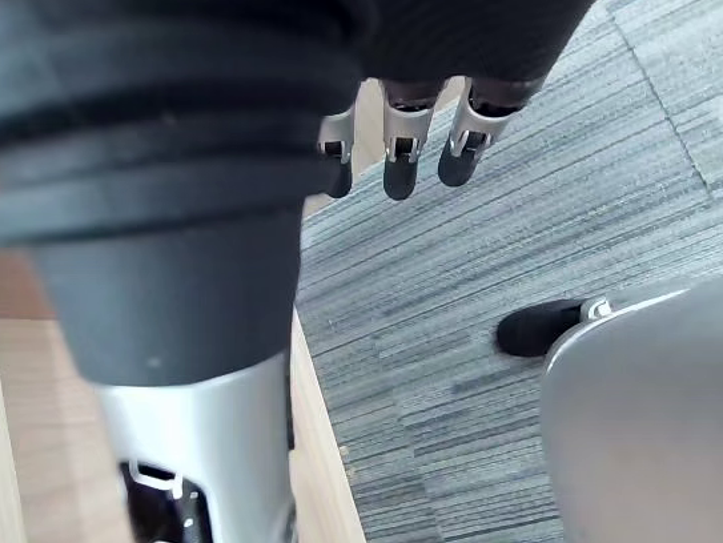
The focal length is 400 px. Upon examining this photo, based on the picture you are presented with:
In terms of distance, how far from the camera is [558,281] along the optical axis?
0.57m

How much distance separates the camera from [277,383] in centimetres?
6.3

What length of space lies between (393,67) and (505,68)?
0.081 feet

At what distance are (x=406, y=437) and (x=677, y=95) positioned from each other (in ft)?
1.95

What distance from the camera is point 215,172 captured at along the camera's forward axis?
0.151 ft

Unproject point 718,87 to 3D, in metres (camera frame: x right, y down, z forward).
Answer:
(0.452, -0.234, 0.531)

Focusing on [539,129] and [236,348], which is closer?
[236,348]

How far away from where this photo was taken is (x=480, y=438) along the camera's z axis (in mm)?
575

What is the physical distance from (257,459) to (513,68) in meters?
0.09

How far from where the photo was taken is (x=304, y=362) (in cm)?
67.6

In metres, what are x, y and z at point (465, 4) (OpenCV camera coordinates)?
(0.016, -0.041, 0.064)

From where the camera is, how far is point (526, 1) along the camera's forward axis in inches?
2.58

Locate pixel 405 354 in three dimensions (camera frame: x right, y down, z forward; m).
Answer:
(0.068, 0.131, 0.630)

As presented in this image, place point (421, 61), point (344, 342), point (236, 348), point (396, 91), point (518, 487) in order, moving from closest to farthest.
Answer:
1. point (236, 348)
2. point (421, 61)
3. point (396, 91)
4. point (518, 487)
5. point (344, 342)

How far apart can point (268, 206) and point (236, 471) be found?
0.04 m

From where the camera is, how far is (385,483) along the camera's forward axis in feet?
2.01

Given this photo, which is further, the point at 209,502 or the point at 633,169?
the point at 633,169

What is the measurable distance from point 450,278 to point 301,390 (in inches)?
11.81

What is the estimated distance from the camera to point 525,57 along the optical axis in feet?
0.27

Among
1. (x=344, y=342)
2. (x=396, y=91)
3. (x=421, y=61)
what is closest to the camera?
(x=421, y=61)

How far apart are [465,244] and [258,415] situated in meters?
0.59

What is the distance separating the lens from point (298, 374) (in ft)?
2.17

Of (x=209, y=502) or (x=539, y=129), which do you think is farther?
(x=539, y=129)
